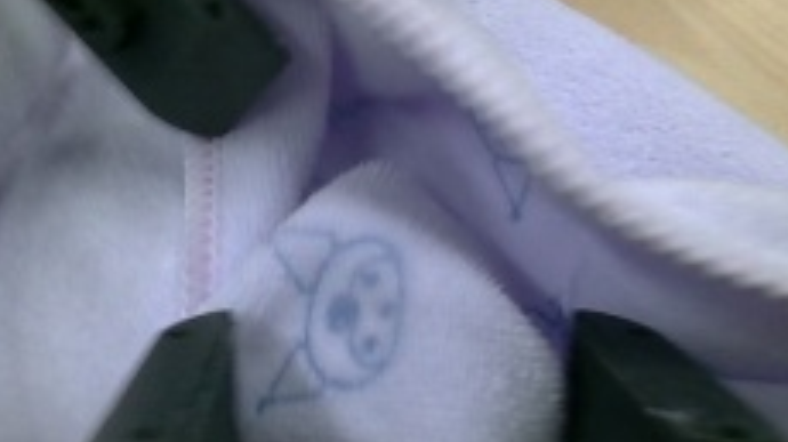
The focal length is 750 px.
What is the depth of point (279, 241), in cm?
10.7
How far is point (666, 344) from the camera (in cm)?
8.9
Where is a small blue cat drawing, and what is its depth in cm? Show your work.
Pixel: (344, 272)
Endpoints: (328, 389), (343, 242)
Size in the image = √((343 - 328)² + (389 - 242)²) = 148 px
True size ≈ 2.0 cm
Distance from the camera = focal length × true size / size in the image = 750 × 2.0 / 148 = 10.1 cm
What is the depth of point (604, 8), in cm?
17.9
